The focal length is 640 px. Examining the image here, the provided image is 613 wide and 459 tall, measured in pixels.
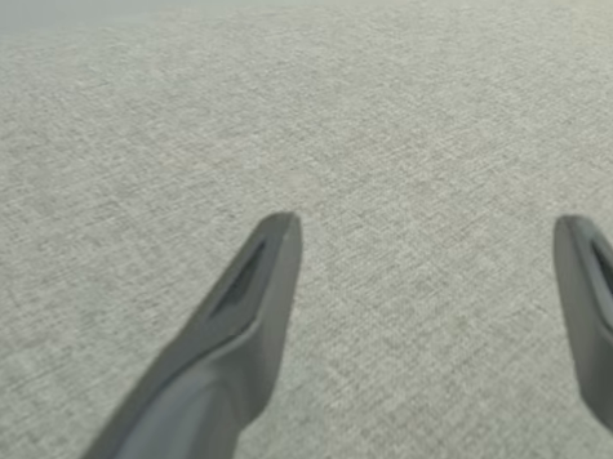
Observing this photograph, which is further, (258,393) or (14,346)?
(14,346)

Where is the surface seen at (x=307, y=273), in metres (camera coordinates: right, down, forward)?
(0.001, 0.011, 0.152)

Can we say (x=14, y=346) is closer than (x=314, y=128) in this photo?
Yes

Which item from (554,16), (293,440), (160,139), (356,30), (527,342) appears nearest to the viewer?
(293,440)

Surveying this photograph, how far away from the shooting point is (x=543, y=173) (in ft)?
0.646

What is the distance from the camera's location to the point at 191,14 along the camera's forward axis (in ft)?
0.947

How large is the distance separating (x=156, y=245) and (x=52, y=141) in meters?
0.057

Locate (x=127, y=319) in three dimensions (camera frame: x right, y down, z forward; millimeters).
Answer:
(-36, 18, 138)

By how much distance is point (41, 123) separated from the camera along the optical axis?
0.198 meters

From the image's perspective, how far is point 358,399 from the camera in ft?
0.412

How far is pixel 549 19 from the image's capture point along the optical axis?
0.329 m

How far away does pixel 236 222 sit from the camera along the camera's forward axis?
0.540 ft

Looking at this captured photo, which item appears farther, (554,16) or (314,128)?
(554,16)

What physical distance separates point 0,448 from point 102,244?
0.052m

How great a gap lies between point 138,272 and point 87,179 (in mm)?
40

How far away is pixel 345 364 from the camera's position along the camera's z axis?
0.132 metres

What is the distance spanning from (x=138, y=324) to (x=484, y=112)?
147 millimetres

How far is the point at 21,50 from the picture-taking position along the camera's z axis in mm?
248

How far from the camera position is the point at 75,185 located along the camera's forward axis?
6.82 inches

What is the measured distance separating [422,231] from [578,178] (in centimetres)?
6.8

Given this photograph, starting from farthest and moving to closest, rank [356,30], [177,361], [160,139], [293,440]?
[356,30]
[160,139]
[293,440]
[177,361]

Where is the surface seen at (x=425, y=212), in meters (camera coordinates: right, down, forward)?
(0.033, -0.005, 0.174)

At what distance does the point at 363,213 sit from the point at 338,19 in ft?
0.518
